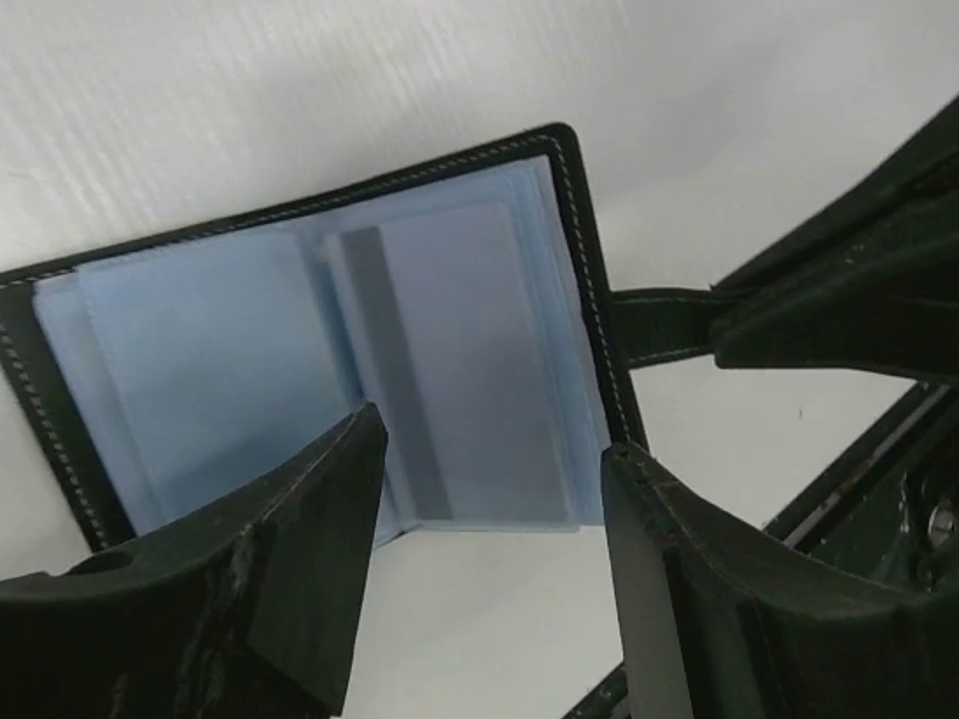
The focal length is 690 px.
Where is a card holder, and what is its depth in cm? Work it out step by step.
Pixel: (179, 359)
Endpoints: (53, 465), (608, 314)
Span in the image = sqrt((608 - 53)^2 + (465 - 314)^2) = 575 px
Real span: about 13.5 cm
Distance from the camera = focal length * real span / span in the image = 690 * 13.5 / 575 = 16.2 cm
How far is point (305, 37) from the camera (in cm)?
18.2
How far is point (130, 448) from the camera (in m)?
0.164
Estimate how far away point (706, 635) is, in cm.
7.1
